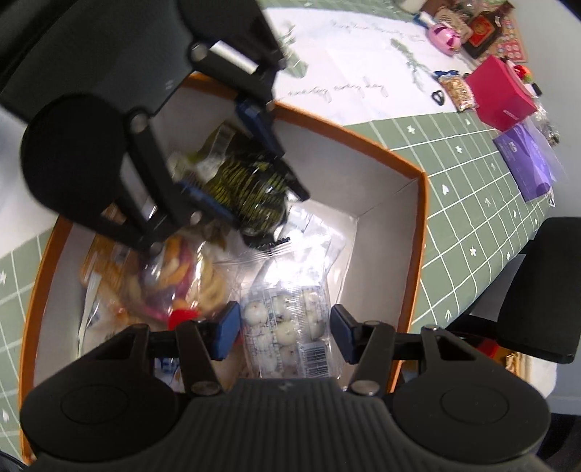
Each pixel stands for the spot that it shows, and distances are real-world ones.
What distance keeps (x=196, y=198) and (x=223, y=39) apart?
0.265 ft

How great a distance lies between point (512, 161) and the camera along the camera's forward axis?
0.387 meters

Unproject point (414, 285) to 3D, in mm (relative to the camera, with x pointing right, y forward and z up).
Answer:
(78, 152, -25)

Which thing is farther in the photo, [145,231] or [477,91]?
[477,91]

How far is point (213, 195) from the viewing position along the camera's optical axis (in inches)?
6.80

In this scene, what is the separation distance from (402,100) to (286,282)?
1.219ft

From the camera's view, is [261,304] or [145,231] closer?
[145,231]

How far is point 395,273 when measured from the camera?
177 millimetres

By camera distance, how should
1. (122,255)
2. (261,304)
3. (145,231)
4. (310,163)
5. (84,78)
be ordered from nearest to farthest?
(84,78) → (145,231) → (261,304) → (122,255) → (310,163)

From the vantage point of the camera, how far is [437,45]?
44.8 centimetres

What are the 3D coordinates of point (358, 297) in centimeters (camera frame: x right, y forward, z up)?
(6.0, 22.1, -4.5)

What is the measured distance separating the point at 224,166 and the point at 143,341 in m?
0.135

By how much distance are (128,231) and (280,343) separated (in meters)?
0.093

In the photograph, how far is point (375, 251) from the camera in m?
0.218

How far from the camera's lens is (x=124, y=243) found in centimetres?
10.3

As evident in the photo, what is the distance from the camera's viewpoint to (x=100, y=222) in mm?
88

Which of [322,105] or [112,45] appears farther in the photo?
[322,105]

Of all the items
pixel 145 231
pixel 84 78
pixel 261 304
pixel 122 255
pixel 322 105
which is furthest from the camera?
pixel 322 105

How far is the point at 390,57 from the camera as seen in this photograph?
384 millimetres

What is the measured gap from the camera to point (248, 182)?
0.170 m

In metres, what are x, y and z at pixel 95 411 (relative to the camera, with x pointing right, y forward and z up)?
(-0.041, 0.038, -0.035)

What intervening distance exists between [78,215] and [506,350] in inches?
35.10

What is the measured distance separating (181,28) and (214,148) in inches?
4.05
